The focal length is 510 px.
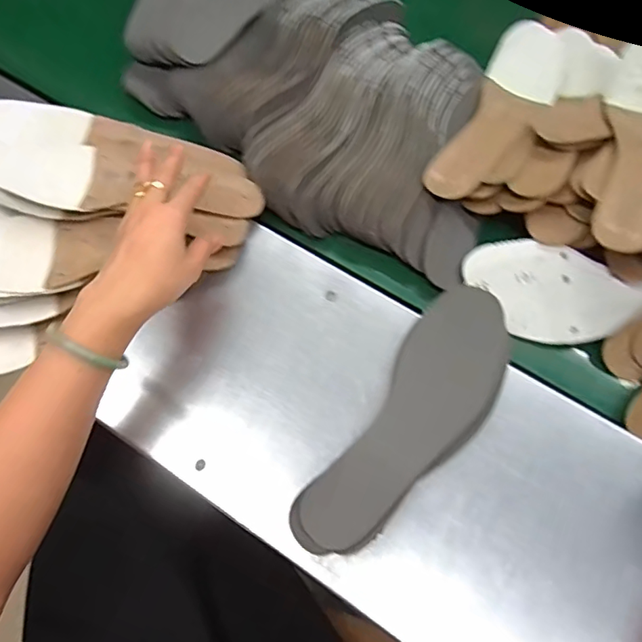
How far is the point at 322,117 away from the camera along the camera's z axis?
0.557m

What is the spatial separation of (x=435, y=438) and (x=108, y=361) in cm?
25.9

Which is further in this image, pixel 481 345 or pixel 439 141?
pixel 439 141

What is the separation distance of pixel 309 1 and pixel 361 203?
0.270 m

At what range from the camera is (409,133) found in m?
0.551

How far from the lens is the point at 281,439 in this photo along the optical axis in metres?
0.443

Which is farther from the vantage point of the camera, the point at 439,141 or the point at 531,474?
the point at 439,141

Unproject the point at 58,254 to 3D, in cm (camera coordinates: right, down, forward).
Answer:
(-23.5, -5.9, 45.4)

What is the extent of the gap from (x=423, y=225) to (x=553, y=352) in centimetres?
18.8

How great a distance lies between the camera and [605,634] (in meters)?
0.377

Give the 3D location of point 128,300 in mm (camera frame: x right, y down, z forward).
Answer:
(-138, -15, 363)

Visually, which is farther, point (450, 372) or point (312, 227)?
point (312, 227)

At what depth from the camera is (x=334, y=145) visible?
54.7 centimetres

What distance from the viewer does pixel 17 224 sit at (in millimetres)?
453

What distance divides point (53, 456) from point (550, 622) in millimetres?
382

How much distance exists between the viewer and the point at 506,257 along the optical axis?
508 mm

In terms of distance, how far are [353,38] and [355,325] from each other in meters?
0.336

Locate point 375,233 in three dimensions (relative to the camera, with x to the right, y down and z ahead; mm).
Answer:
(56, -91, 524)

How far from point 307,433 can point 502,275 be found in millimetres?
248

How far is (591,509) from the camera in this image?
0.413 meters

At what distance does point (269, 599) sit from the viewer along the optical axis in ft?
1.705

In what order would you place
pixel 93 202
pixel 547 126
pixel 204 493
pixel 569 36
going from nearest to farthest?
pixel 204 493 < pixel 93 202 < pixel 547 126 < pixel 569 36

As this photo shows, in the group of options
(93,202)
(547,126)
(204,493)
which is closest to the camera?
(204,493)
